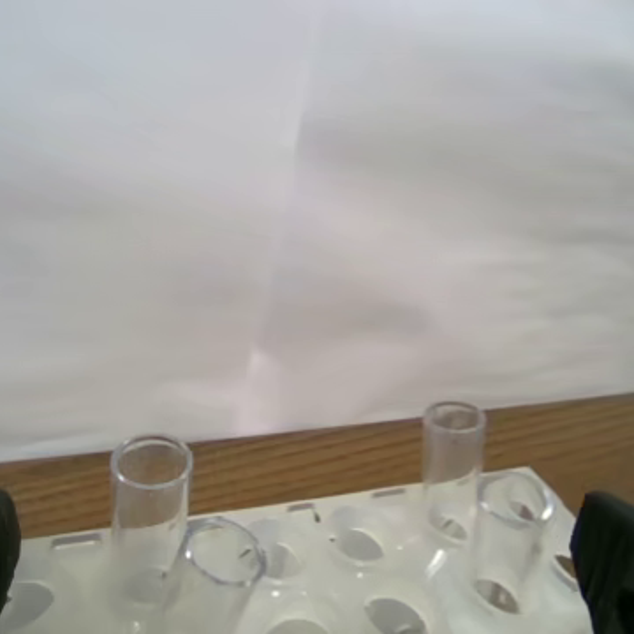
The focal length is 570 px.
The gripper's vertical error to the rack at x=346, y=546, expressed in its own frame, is 2.3 inches down.
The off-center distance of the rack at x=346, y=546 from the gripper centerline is 0.5 inches right.
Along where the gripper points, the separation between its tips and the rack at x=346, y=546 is 1.9 inches.
